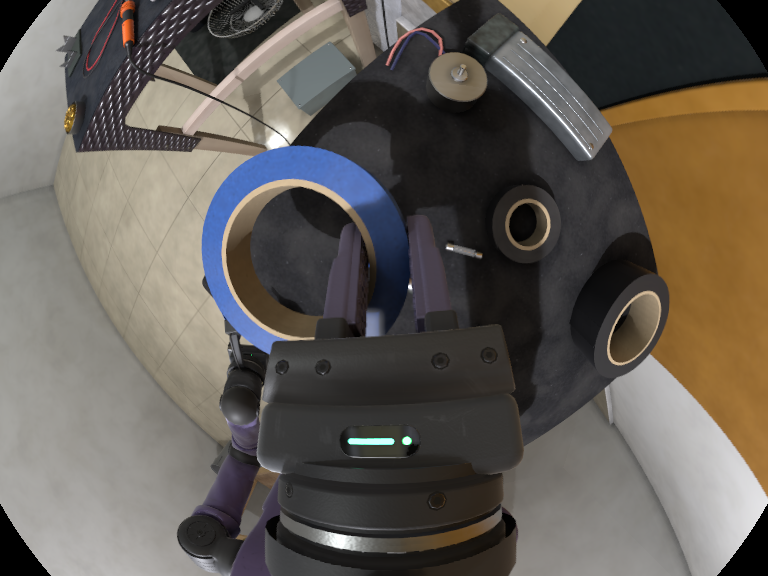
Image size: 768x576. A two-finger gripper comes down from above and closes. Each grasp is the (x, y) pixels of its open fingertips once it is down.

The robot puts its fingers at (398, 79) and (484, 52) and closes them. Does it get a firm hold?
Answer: No

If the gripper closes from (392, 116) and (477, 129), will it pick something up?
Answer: No

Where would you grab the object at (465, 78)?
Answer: [[415, 67], [493, 102]]

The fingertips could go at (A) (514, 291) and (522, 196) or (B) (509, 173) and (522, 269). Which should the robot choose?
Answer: B

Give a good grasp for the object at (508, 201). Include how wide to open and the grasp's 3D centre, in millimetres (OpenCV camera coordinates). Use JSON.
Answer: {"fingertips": [[506, 269], [532, 174]], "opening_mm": 84, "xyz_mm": [113, -54, 194]}

